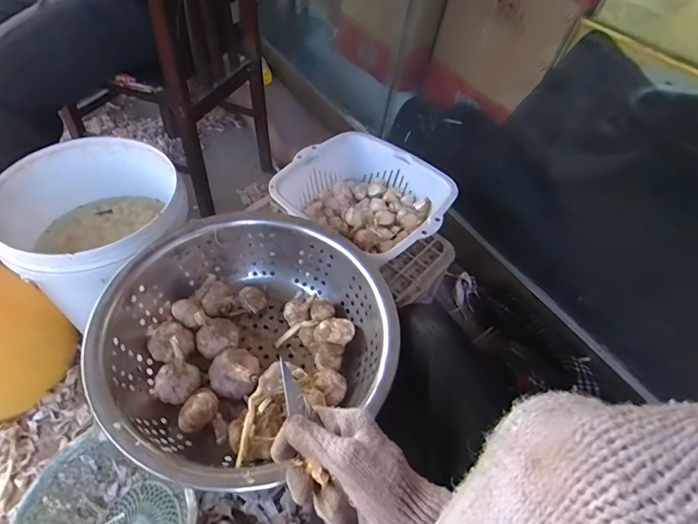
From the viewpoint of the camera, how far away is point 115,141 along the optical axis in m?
0.792

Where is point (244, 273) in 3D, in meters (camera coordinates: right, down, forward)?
(-0.171, 0.019, 0.643)

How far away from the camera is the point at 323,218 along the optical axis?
0.762 metres

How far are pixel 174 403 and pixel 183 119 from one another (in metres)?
0.626

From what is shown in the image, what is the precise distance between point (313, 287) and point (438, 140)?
1.738 feet

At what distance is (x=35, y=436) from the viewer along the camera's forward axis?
78.0cm

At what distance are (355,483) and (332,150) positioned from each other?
628mm

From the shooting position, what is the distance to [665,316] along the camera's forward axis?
2.361 ft

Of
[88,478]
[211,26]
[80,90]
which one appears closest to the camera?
[88,478]

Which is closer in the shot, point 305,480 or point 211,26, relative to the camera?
point 305,480

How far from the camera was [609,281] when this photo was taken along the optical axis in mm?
749

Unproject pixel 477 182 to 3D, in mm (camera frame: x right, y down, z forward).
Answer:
(251, -157, 821)

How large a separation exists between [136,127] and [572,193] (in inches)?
55.15

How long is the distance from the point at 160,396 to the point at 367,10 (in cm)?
114.4

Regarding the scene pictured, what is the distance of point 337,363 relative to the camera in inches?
21.58

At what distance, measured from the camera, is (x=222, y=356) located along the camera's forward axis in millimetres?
524

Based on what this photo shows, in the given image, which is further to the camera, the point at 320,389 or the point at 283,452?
the point at 320,389

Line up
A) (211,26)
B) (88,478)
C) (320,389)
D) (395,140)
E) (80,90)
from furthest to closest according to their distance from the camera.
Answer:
(395,140) > (211,26) > (80,90) > (88,478) > (320,389)

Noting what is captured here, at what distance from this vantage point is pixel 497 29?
0.949m

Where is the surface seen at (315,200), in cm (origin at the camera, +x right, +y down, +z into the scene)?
(-7.0, -12.4, 80.8)

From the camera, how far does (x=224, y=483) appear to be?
369 millimetres

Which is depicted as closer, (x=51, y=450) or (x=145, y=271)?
(x=145, y=271)

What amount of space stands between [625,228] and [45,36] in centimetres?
107.6
